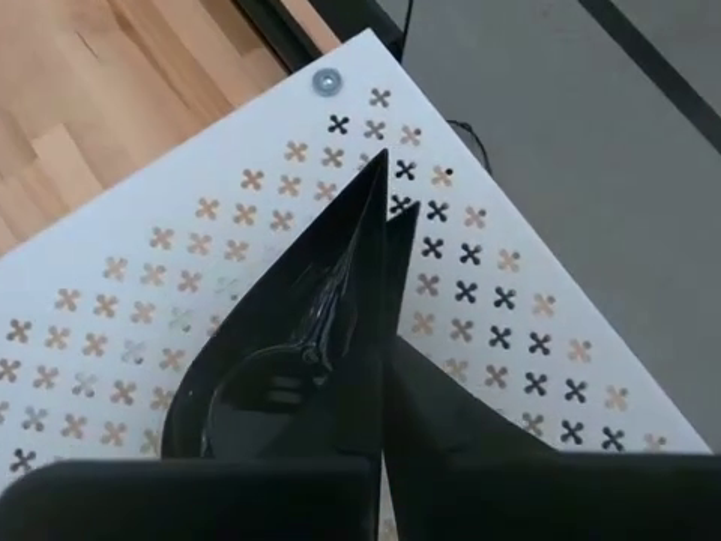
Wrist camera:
Which has the larger distance to the camera, the glossy black teardrop plate at column 262, row 374 or point column 558, row 86? point column 558, row 86
